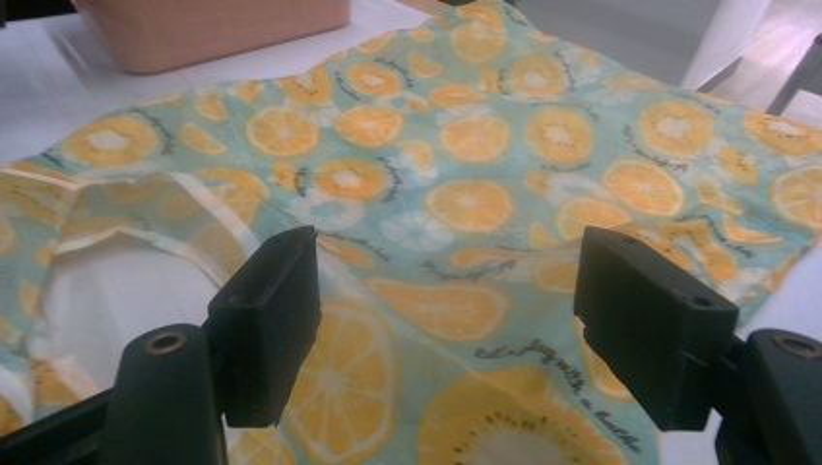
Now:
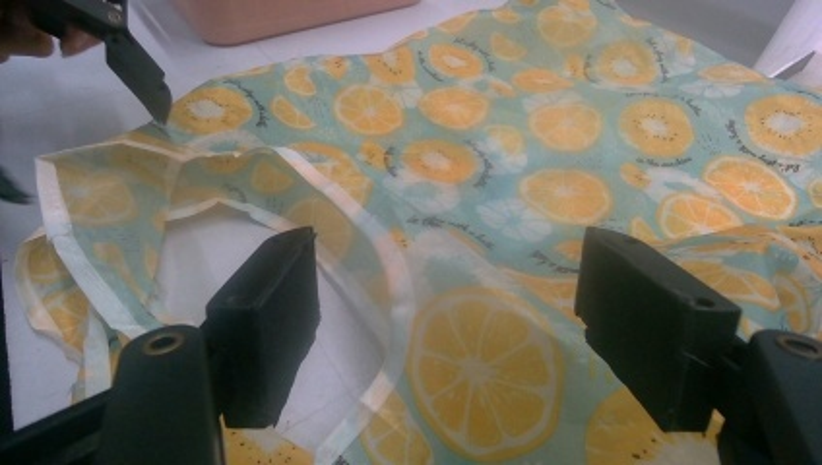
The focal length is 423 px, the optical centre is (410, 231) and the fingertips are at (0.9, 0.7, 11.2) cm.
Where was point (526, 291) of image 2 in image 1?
[381, 300]
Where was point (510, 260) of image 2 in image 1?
[399, 271]
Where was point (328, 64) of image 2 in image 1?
[242, 89]
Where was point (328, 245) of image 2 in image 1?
[229, 266]
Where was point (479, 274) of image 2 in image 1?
[340, 286]
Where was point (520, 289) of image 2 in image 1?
[376, 299]
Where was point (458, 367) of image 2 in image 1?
[316, 377]
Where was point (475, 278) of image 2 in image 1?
[335, 291]
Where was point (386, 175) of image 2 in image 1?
[295, 195]
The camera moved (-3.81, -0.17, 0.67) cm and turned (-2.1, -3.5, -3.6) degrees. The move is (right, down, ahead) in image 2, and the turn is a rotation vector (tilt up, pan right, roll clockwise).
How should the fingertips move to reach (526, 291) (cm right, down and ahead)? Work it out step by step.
Match in image 1: (381, 300)
Lens distortion: small
Corrected for the turn = (381, 300) rotated by (2.1, 3.5, 3.6) degrees = (403, 283)
Disparity in x = 403 - 526 = -123 px
Pixels from centre = 403 - 410 = -7 px
Depth = (focal length * move right - pixels from centre * move ahead) / disparity = (423 * (-3.81) - (-7) * 0.67) / (-123) = (-1611.63 - (-4.69)) / (-123) = -1606.94 / (-123) = 13.1 cm
Right of the camera = (x - centre x) * depth / focal length = (526 - 410) * 13.1 / 423 = 3.6 cm
Down from the camera = (y - centre y) * depth / focal length = (291 - 231) * 13.1 / 423 = 1.9 cm
From the fingertips = (right, down, depth) - fingertips = (3.6, 1.9, 13.1) - (0.9, 0.7, 11.2) = (2.7, 1.2, 1.9) cm
If I closed now, would that point be between the fingertips? maybe
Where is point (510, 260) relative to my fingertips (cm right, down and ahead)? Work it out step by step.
Match in image 1: (399, 271)
Lens distortion: small
Corrected for the turn = (399, 271) rotated by (2.1, 3.5, 3.6) degrees = (423, 255)
Disparity in x = 423 - 510 = -87 px
Pixels from centre = 423 - 410 = 13 px
Depth = (focal length * move right - pixels from centre * move ahead) / disparity = (423 * (-3.81) - 13 * 0.67) / (-87) = (-1611.63 - 8.71) / (-87) = -1620.34 / (-87) = 18.6 cm
Right of the camera = (x - centre x) * depth / focal length = (510 - 410) * 18.6 / 423 = 4.4 cm
Down from the camera = (y - centre y) * depth / focal length = (260 - 231) * 18.6 / 423 = 1.3 cm
From the fingertips = (right, down, depth) - fingertips = (4.4, 1.3, 18.6) - (0.9, 0.7, 11.2) = (3.5, 0.6, 7.4) cm
If I closed now, would that point be between the fingertips? no
